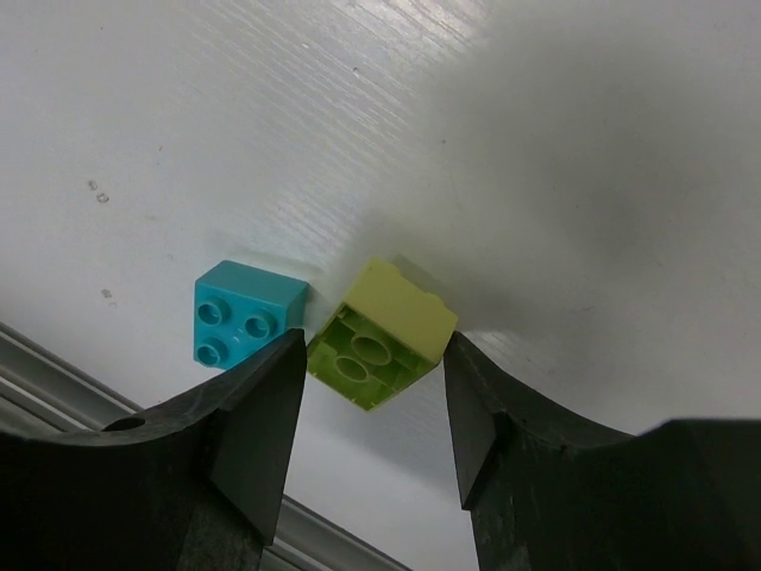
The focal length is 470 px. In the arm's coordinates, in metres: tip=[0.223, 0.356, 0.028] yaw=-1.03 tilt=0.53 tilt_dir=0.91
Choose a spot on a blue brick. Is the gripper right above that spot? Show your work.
Blue brick: pixel (244, 313)
Going straight down, the gripper lands at: (372, 342)
Offset right in the image: about -0.039 m
Offset up in the image: about 0.011 m
Image right, in the arm's axes = (cos(yaw), sin(yaw)) = (cos(-1.03), sin(-1.03)) = (0.515, -0.857)
Image up, in the arm's axes = (-sin(yaw), cos(yaw)) = (0.857, 0.515)
Move = offset right * image right + offset up * image up = -0.039 * (0.515, -0.857) + 0.011 * (0.857, 0.515) = (-0.011, 0.039) m
New position = tip + move = (0.223, 0.356) + (-0.011, 0.039) = (0.212, 0.395) m
Distance to move = sqrt((-0.011)^2 + 0.039^2) = 0.041 m
Lined up (within 0.02 m)? 0.041 >= 0.02, so no
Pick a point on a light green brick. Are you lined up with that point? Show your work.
Light green brick: pixel (387, 333)
Going straight down, the gripper lands at: (372, 342)
Offset right in the image: about 0.008 m
Offset up in the image: about 0.011 m
Image right, in the arm's axes = (cos(yaw), sin(yaw)) = (cos(-1.03), sin(-1.03)) = (0.515, -0.857)
Image up, in the arm's axes = (-sin(yaw), cos(yaw)) = (0.857, 0.515)
Move = offset right * image right + offset up * image up = 0.008 * (0.515, -0.857) + 0.011 * (0.857, 0.515) = (0.014, -0.001) m
New position = tip + move = (0.223, 0.356) + (0.014, -0.001) = (0.237, 0.355) m
Distance to move = sqrt(0.014^2 + (-0.001)^2) = 0.014 m
Lined up (within 0.02 m)? 0.014 < 0.02, so yes
